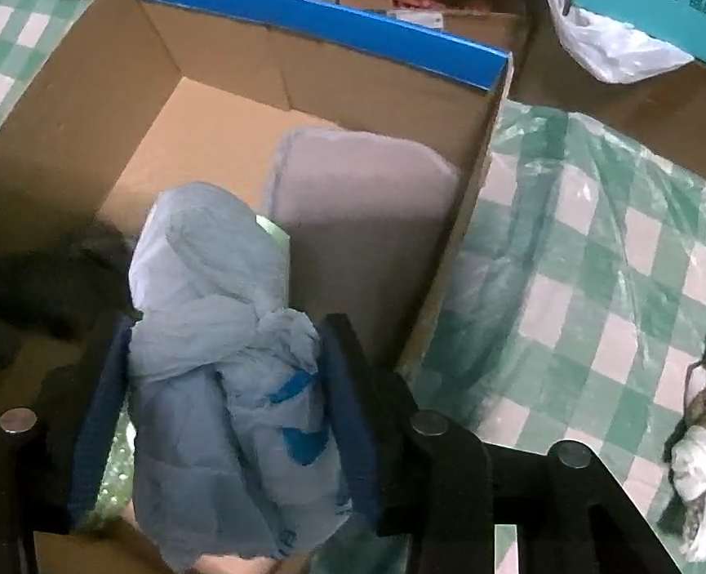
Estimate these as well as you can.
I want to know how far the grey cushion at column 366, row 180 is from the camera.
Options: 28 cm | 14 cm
28 cm
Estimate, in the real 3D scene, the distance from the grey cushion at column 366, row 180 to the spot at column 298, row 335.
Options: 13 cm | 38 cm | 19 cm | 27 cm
19 cm
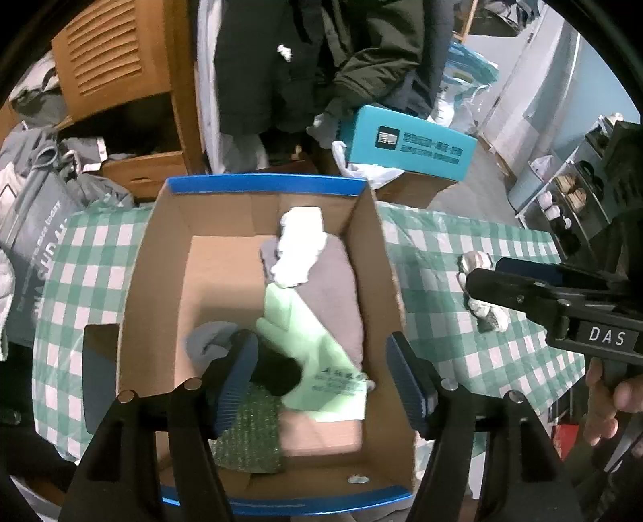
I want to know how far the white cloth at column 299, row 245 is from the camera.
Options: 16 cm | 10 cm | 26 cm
26 cm
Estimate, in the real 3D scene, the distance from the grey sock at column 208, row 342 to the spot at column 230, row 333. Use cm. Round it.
3 cm
